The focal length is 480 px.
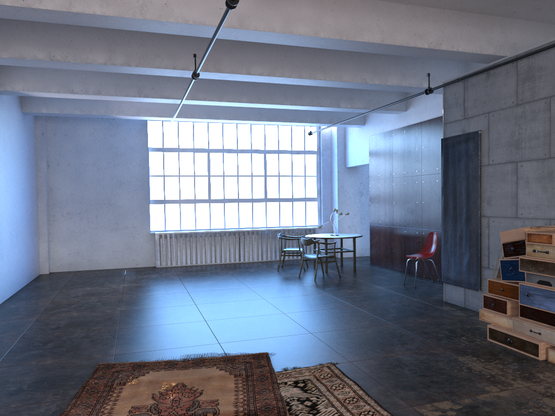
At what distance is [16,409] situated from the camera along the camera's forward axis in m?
3.74

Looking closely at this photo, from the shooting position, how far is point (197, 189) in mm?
12496

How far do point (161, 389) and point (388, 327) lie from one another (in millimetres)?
2992

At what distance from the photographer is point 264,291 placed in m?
8.46

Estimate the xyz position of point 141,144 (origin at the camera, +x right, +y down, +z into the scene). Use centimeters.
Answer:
(-388, -184, 1191)

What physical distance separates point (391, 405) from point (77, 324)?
4.49 meters

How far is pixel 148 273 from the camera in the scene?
10854mm

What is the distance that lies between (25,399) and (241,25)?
4.13 metres

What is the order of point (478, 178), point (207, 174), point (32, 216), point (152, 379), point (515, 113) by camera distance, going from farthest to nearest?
1. point (207, 174)
2. point (32, 216)
3. point (478, 178)
4. point (515, 113)
5. point (152, 379)

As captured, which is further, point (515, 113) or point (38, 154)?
point (38, 154)

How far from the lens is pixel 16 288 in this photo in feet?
29.0

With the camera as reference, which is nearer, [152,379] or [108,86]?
[152,379]

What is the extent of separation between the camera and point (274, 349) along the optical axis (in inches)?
203

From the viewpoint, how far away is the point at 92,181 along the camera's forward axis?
11.6 metres

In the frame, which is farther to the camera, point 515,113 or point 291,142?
point 291,142

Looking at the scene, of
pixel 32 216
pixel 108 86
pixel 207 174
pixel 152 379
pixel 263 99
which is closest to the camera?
pixel 152 379

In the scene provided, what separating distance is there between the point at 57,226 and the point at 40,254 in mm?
737

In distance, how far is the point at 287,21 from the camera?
538 centimetres

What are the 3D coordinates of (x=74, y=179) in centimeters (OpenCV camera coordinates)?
(-533, -94, 1144)

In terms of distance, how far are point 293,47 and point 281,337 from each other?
4351 mm

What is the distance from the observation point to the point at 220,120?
11015mm

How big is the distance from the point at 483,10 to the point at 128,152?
8743 mm

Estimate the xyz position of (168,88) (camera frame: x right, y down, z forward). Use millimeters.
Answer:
(-2339, -2353, 8652)
